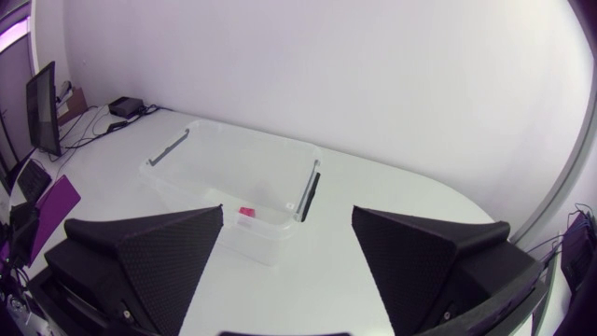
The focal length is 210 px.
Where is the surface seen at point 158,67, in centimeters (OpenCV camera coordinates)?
(-57.4, -39.0, 73.5)

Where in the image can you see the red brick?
[245, 212]

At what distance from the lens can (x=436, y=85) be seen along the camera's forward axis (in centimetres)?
43.5

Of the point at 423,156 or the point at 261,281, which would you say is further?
the point at 423,156

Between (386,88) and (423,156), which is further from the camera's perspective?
(423,156)

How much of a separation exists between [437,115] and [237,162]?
0.54 meters

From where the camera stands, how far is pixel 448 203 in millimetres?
495

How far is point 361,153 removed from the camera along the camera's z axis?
2.129 ft

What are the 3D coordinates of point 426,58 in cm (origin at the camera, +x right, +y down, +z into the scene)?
(34.1, -24.7, 40.8)

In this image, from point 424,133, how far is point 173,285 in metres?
0.65

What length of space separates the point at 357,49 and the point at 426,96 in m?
0.22

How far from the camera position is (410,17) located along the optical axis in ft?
1.19

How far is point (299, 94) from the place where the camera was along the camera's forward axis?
0.61 m

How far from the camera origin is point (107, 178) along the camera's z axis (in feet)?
1.60

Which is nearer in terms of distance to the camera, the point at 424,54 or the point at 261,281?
the point at 261,281

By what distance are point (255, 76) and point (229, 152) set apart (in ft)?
1.00

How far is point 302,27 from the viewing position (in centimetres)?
48.3

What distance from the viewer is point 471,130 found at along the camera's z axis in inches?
17.69
